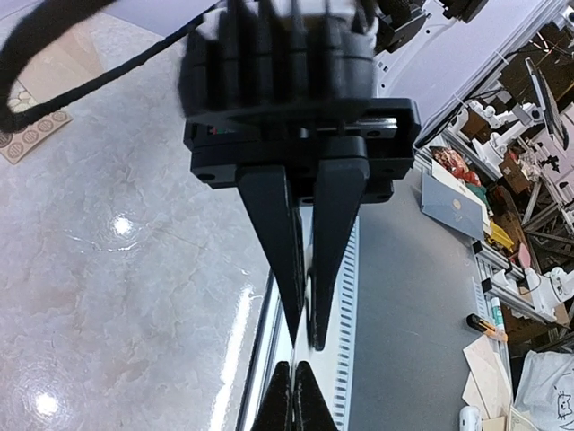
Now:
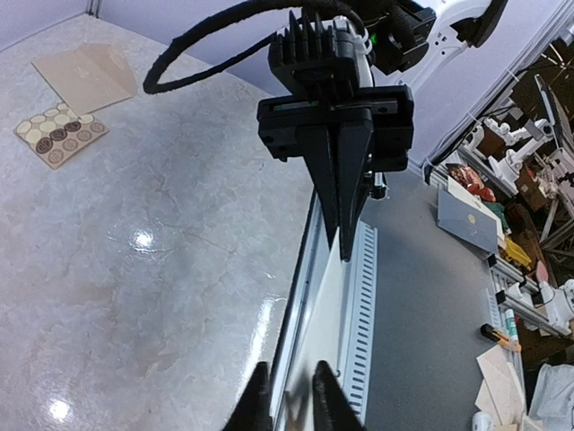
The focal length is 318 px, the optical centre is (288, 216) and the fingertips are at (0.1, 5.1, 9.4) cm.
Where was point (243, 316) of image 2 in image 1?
[216, 317]
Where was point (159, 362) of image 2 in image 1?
[128, 371]
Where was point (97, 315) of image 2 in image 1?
[61, 323]
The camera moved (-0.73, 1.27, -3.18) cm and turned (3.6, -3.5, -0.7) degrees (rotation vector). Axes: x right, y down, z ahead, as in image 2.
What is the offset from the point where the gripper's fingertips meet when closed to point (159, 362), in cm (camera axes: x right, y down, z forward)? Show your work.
In image 1: (128, 371)
Lens distortion: too large to triangulate
Estimated depth ≈ 27.7 cm
Right of the camera ≈ -12.9 cm
Down from the camera ≈ 14.6 cm
From the fingertips = (right, down, depth) - fingertips = (-12.9, 14.6, 27.7) - (0.1, 5.1, 9.4) = (-13.0, 9.5, 18.3) cm
Would closing now pinch that exact spot? no
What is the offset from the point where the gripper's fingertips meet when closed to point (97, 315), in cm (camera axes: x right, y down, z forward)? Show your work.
In image 1: (61, 323)
Lens distortion: too large to triangulate
Estimated depth ≈ 27.2 cm
Right of the camera ≈ -19.4 cm
Down from the camera ≈ 10.1 cm
From the fingertips = (right, down, depth) - fingertips = (-19.4, 10.1, 27.2) - (0.1, 5.1, 9.4) = (-19.5, 5.0, 17.8) cm
Would closing now pinch that exact spot? no
